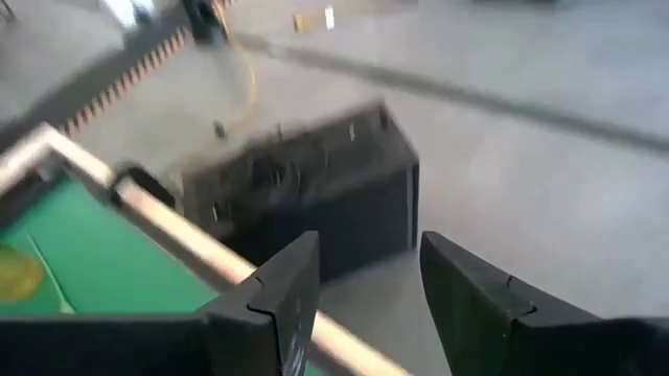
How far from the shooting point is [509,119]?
157.7 cm

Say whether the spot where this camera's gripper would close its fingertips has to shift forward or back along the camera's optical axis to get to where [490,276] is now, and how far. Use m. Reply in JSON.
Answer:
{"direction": "back", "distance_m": 0.036}

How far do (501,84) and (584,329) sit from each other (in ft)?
6.334

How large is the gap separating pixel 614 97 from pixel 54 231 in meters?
2.052

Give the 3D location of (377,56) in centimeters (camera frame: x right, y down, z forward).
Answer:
(23.1, -79.9, 202.1)

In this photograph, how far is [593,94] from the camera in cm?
157.4

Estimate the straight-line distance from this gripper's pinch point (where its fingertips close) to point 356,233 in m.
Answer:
0.882

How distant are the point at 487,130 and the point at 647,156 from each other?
611 millimetres

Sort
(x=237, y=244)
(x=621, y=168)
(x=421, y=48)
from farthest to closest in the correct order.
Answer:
(x=421, y=48) → (x=621, y=168) → (x=237, y=244)

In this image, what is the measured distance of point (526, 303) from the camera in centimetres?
6.2

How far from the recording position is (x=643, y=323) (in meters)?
0.037

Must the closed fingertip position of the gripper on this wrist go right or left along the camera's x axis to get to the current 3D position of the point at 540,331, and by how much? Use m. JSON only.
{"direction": "right", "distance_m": 0.021}

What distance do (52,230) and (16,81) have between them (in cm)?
298.7

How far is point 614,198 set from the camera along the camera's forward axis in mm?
1271

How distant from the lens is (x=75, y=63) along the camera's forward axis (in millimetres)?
2560

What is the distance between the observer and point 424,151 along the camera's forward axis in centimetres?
155.4

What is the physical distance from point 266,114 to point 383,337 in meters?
1.334

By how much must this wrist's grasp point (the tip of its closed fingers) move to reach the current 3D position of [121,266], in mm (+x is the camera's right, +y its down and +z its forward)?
(-315, 89, 359)

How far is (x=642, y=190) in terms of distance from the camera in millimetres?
1269

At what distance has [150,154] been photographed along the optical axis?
187.7 centimetres

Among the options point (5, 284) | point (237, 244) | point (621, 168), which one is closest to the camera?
point (5, 284)

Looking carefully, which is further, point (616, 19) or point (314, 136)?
point (616, 19)

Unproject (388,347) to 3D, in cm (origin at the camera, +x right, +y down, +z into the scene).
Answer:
(15.7, 50.4, 108.0)

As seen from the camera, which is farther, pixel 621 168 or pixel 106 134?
pixel 106 134

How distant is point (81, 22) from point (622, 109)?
4.012 m

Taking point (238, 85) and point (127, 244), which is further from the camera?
point (238, 85)

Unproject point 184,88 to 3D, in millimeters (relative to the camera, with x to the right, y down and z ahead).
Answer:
(-1007, -664, 2187)
